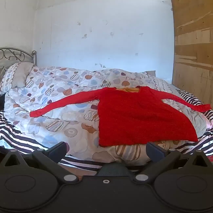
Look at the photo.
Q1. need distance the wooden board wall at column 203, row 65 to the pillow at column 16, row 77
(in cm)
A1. 181.5 cm

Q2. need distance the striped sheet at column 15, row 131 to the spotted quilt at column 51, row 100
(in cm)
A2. 31.0 cm

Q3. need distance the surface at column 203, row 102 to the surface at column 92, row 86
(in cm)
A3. 109.8 cm

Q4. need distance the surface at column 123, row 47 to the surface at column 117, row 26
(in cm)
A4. 36.0 cm

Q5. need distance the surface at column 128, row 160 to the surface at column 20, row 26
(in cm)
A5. 226.7 cm

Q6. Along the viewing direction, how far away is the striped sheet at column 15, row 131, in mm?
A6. 492 mm

